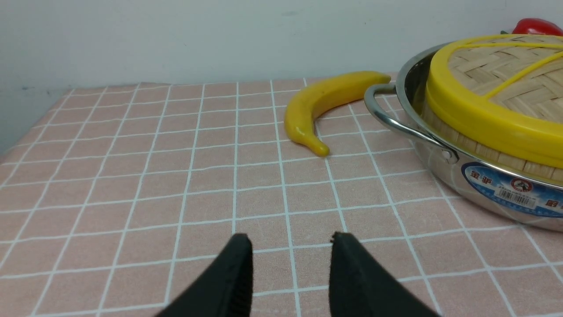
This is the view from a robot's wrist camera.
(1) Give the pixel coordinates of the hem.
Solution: not found
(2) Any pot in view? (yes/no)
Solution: yes
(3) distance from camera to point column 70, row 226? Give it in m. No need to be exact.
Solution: 0.31
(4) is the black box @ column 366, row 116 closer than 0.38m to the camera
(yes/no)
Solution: not in frame
